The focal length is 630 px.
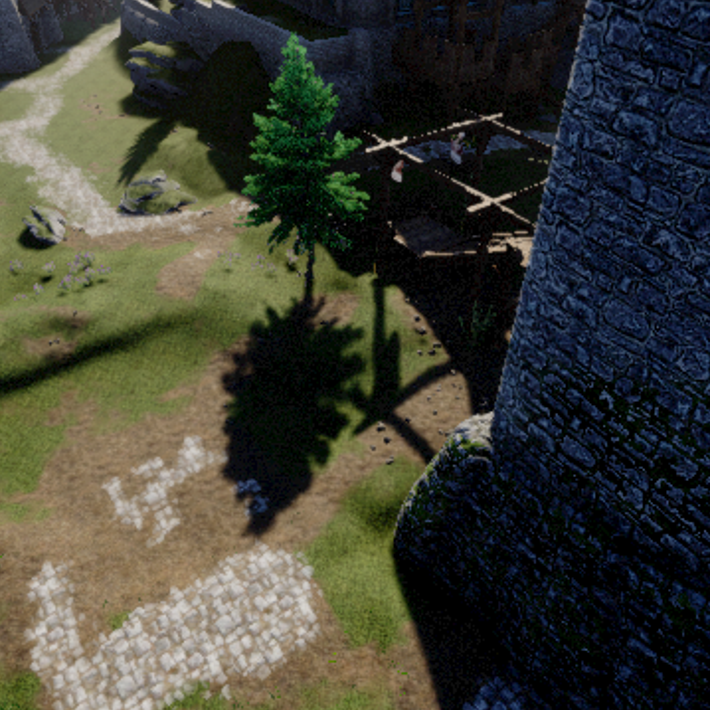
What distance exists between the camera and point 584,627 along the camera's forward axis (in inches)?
576

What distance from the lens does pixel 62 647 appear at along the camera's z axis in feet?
57.0

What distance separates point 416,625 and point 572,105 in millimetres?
13810

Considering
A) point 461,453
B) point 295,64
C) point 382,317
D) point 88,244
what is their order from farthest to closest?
point 88,244 > point 382,317 > point 295,64 > point 461,453

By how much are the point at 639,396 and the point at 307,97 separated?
58.8 feet

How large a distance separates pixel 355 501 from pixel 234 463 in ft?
15.2

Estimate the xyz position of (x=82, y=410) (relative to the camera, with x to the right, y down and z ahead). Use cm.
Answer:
(-1070, 210, 2507)

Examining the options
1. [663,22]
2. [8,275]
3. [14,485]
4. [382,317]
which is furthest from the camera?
[8,275]

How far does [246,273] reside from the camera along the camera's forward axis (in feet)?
102

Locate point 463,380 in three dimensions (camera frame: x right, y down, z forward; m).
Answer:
(4.39, 0.97, 25.61)

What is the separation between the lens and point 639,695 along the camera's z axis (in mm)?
13590

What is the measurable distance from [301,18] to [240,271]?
76.0 ft

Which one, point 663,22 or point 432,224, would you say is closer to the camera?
point 663,22

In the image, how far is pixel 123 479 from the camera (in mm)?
22250

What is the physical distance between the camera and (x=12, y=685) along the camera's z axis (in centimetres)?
1662

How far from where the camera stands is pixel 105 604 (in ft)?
60.4

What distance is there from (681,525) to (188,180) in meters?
35.6

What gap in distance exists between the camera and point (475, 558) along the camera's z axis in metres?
17.4

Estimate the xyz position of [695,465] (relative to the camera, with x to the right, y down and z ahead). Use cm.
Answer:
(606, 194, 1135)

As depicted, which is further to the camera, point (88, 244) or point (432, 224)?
point (88, 244)

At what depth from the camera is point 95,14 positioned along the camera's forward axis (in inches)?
2732

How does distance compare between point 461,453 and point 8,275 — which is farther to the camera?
point 8,275

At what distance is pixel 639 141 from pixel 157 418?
2005cm
